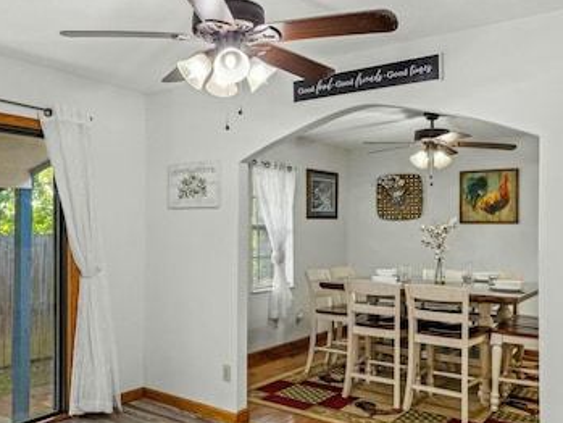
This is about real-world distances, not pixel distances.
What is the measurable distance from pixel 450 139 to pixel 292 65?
2859 mm

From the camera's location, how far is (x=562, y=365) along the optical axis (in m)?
2.90

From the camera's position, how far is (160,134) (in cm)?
439

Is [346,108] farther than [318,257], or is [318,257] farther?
[318,257]

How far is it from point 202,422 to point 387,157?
172 inches

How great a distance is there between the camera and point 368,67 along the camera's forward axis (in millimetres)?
3510

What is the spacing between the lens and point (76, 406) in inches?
147

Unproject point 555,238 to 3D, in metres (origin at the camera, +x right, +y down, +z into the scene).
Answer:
(1.34, 0.14, 2.94)

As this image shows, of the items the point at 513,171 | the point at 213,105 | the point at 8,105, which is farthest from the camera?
the point at 513,171

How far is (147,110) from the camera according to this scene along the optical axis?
448cm

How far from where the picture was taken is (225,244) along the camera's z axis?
4.02 m

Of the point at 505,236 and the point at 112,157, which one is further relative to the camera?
the point at 505,236

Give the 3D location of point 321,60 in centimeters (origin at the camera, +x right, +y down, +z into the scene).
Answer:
(24, -96, 364)

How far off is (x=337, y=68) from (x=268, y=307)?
10.3 ft

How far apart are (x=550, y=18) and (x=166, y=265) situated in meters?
2.94

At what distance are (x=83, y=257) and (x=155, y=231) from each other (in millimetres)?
742

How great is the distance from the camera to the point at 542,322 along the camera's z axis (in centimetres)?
297

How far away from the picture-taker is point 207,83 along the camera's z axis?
2570 mm

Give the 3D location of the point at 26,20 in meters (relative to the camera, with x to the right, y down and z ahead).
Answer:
(-1.36, -1.02, 2.85)

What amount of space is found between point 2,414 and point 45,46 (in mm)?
2393

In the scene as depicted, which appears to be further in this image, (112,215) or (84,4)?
(112,215)

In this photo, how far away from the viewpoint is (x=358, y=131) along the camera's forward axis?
605 cm

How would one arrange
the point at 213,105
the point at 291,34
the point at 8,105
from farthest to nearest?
1. the point at 213,105
2. the point at 8,105
3. the point at 291,34
